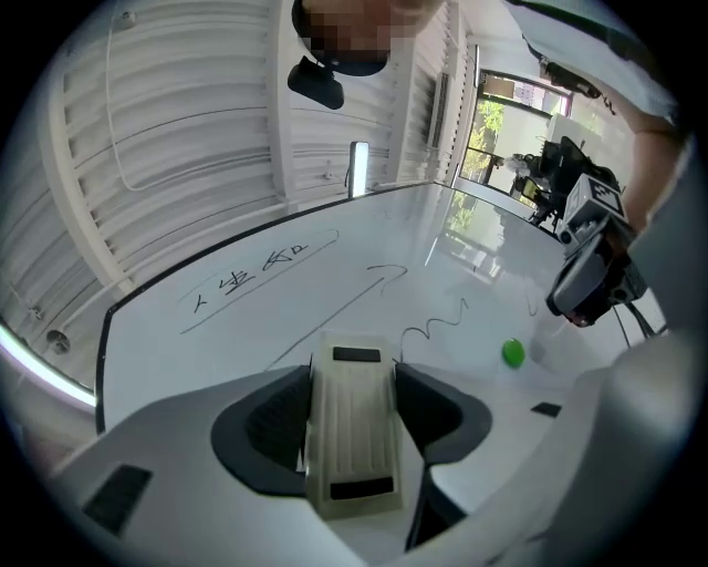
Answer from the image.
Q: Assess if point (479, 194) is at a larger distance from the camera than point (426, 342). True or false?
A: True
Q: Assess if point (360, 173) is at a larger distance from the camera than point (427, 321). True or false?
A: True
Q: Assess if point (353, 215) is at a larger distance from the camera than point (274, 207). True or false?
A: False
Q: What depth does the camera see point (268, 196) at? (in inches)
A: 49.8 inches
